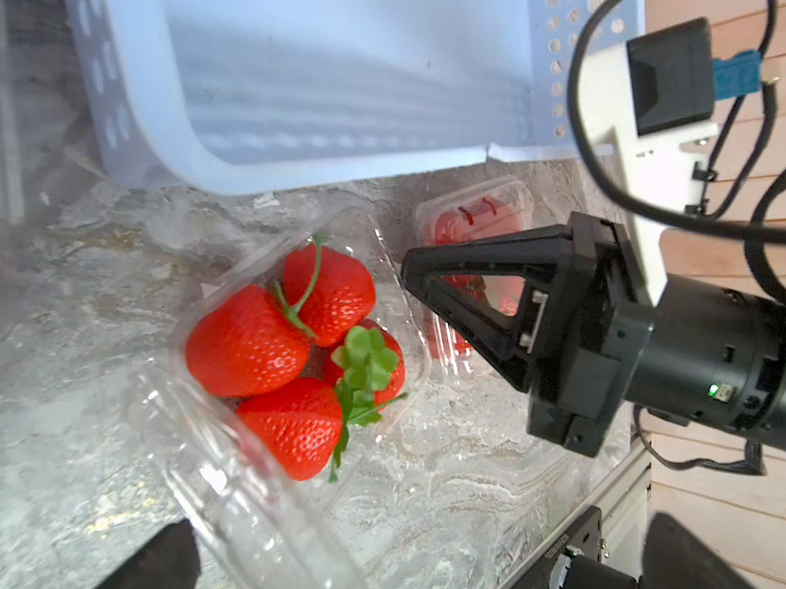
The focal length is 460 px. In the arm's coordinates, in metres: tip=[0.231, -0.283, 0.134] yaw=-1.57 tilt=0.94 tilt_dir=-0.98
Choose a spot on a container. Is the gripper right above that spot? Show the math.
Container: pixel (327, 23)
Spot straight below the gripper: (180, 420)
Gap right in the picture ≈ 0.064 m
Gap up in the picture ≈ 0.164 m
Picture right, in the arm's axes = (cos(yaw), sin(yaw)) = (cos(-1.57), sin(-1.57)) = (0.001, -1.000)
Picture up, in the arm's axes = (-sin(yaw), cos(yaw)) = (1.000, 0.001)
Move = gap right * picture right + gap up * picture up = 0.064 * (0.001, -1.000) + 0.164 * (1.000, 0.001) = (0.164, -0.064) m
New position = tip + move = (0.231, -0.283) + (0.164, -0.064) = (0.395, -0.347) m
Distance to move = sqrt(0.164^2 + (-0.064)^2) = 0.176 m
Lined up (within 0.02 m)? 0.176 >= 0.02, so no
